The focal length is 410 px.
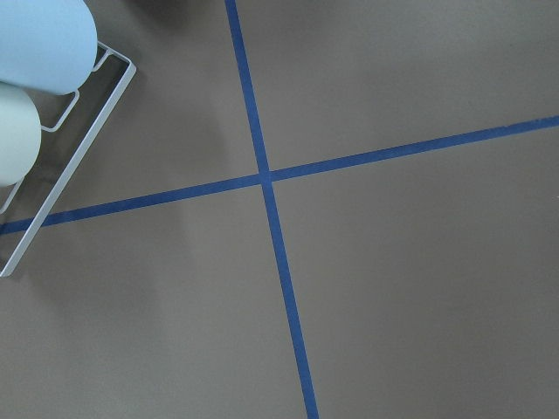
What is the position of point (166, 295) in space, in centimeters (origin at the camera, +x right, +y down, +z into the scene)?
(-10.3, 7.6, 36.8)

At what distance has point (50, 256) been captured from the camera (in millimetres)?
368

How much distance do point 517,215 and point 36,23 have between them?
0.414 meters

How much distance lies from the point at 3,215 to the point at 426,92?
0.407 m

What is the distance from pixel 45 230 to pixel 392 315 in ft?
1.067

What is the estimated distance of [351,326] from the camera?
0.370 meters

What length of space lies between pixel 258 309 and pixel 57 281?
0.601 feet

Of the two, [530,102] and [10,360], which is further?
[530,102]

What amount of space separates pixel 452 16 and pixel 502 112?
0.343ft

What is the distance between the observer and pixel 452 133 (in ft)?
1.257

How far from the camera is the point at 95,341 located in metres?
0.364

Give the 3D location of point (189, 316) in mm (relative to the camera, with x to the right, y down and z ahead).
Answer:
(-81, 95, 367)

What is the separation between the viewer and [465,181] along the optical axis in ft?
1.248

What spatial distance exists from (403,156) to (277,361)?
22.2 centimetres

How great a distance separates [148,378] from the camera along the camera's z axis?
0.363m

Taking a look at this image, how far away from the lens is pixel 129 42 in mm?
382

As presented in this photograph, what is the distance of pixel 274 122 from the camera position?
0.380 meters

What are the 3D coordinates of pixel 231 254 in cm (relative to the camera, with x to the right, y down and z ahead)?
(-4.4, 3.9, 37.2)

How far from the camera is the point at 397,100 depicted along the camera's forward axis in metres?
0.384
